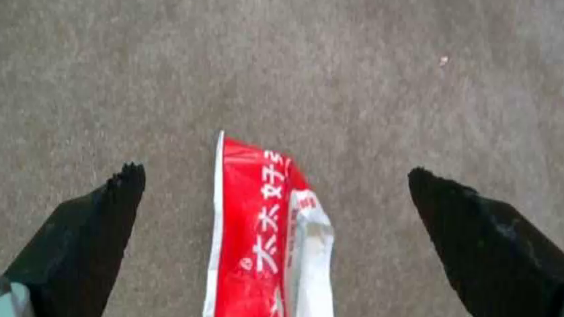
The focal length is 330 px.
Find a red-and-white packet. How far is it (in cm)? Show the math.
Pixel: (267, 315)
Edges: (209, 260), (329, 269)
Apparent size = sqrt((329 - 209)^2 + (269 - 260)^2) = 120 px
True size: about 10.2 cm
Distance from the camera = focal length * true size / apparent size = 330 * 10.2 / 120 = 28.0 cm
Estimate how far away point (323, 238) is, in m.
0.286
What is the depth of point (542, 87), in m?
0.420
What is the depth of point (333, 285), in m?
0.288
